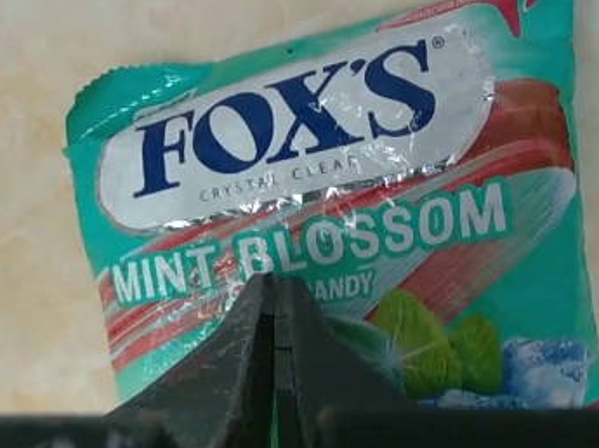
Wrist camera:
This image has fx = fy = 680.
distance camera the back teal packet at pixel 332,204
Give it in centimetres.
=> 13.8 cm from the camera.
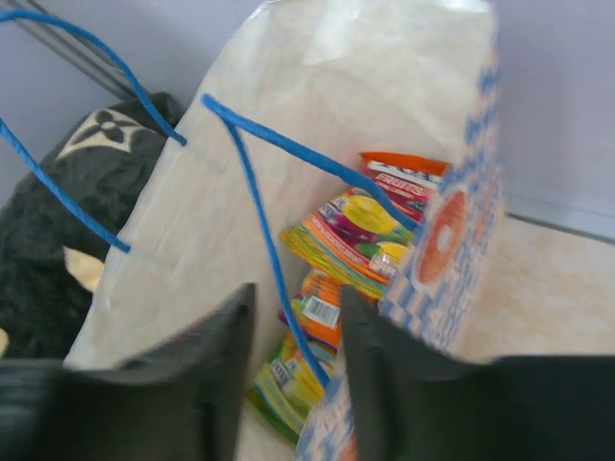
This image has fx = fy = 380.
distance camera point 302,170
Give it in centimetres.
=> 34.6 cm from the camera.
